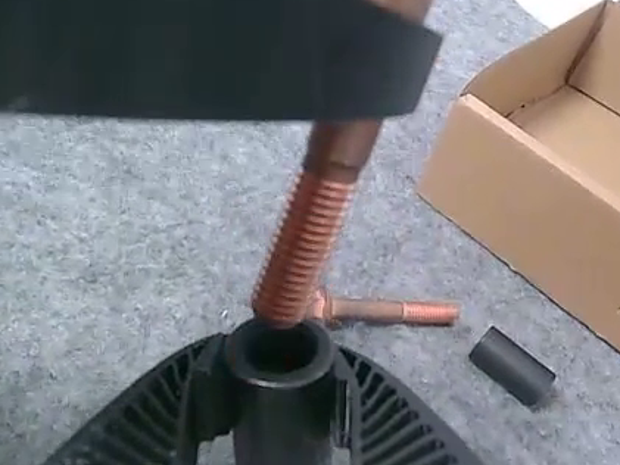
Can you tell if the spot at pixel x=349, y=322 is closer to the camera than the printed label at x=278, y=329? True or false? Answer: There isn't a printed label in this view.
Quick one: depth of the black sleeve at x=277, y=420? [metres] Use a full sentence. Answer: The camera depth at the black sleeve at x=277, y=420 is 0.12 meters.
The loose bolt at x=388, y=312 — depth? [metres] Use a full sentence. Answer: The photo places the loose bolt at x=388, y=312 at a depth of 0.30 meters.
